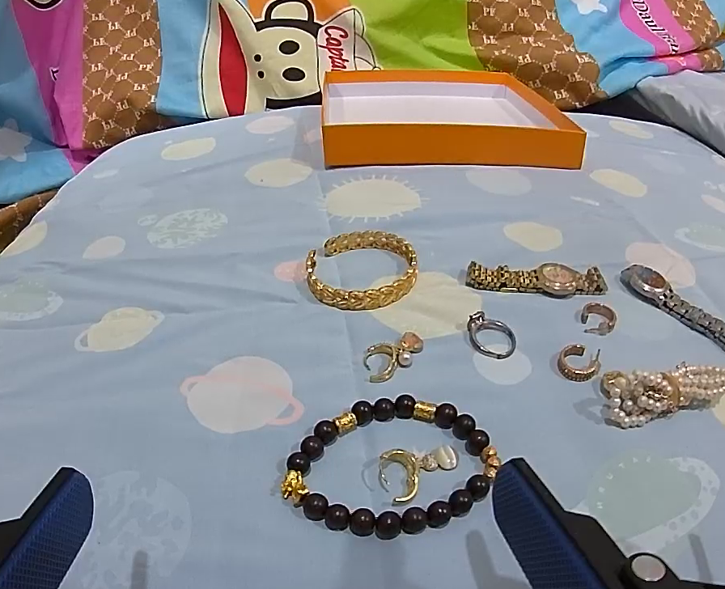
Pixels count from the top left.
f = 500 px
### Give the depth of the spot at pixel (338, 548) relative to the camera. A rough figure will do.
14cm

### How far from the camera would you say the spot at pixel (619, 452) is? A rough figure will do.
16cm

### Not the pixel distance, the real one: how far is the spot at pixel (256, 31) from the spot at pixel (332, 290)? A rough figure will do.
42cm

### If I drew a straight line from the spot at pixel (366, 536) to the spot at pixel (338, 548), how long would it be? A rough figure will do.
1cm

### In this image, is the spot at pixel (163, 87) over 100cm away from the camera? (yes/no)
No

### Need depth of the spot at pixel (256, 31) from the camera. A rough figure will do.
51cm

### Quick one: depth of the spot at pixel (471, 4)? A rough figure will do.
55cm

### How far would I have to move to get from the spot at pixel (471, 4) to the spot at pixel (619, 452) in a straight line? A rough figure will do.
58cm

